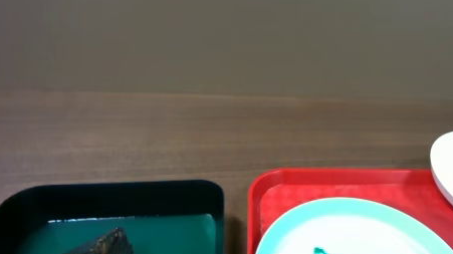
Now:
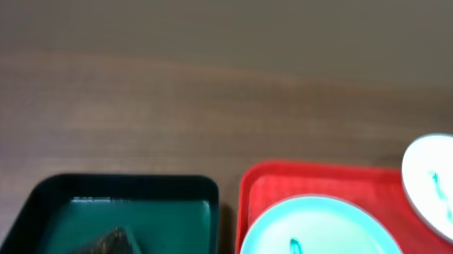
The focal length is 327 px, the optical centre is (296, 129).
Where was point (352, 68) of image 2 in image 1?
[357, 85]
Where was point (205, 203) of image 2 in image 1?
[208, 216]
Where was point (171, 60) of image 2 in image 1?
[169, 91]
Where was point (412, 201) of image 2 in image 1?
[452, 197]
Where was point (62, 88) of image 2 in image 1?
[54, 120]
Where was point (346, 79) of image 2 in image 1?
[352, 97]
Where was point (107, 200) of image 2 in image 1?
[94, 218]
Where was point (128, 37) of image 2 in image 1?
[125, 69]
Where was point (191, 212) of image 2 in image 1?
[191, 227]
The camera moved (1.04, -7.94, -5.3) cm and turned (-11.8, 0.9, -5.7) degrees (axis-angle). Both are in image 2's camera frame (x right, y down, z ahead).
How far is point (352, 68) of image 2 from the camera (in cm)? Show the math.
In image 1: (357, 85)
Lens distortion: small
Without the rotation = (357, 85) rotated by (11.8, -0.9, 5.7) degrees = (362, 20)
Disparity in y = 20 − 68 = -48 px
Pixels from centre = 20 − 129 = -109 px
Depth = (focal length × move down − pixels from centre × move ahead) ÷ disparity = (327 × (-7.94) − (-109) × (-5.3)) ÷ (-48) = (-2596.38 − 577.7) ÷ (-48) = -3174.08 ÷ (-48) = 66.1 cm
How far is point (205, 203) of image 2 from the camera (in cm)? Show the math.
In image 1: (208, 216)
Lens distortion: small
Without the rotation = (208, 216) rotated by (11.8, -0.9, 5.7) degrees = (200, 138)
Disparity in y = 138 − 203 = -65 px
Pixels from centre = 138 − 129 = 9 px
Depth = (focal length × move down − pixels from centre × move ahead) ÷ disparity = (327 × (-7.94) − 9 × (-5.3)) ÷ (-65) = (-2596.38 − (-47.7)) ÷ (-65) = -2548.68 ÷ (-65) = 39.2 cm
